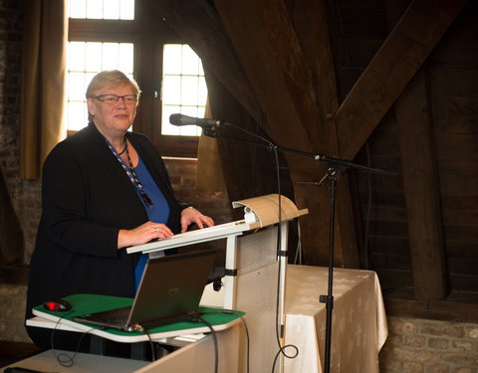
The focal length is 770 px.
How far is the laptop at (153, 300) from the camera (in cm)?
212.5
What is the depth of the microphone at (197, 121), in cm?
256.2
